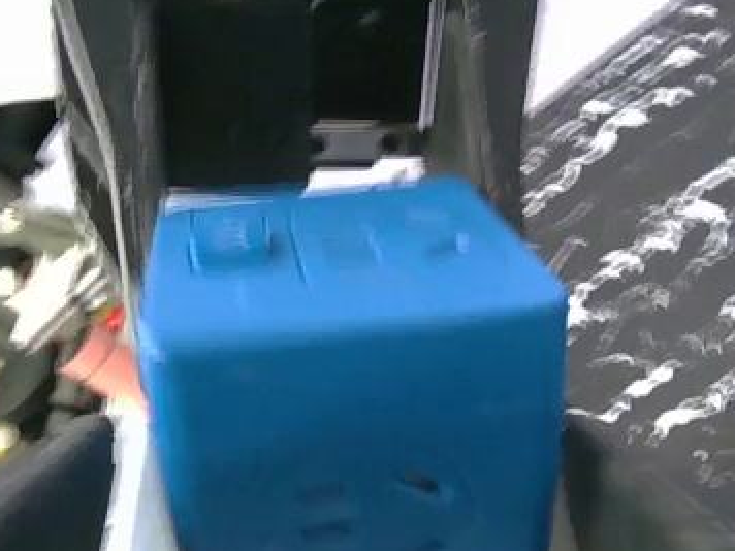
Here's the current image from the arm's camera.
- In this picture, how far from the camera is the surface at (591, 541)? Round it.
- About 13 cm
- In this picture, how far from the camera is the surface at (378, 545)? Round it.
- About 12 cm
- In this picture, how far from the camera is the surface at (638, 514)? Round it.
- About 11 cm
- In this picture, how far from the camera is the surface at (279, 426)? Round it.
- About 11 cm
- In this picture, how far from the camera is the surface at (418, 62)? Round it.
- About 21 cm
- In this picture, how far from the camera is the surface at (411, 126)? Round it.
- About 22 cm
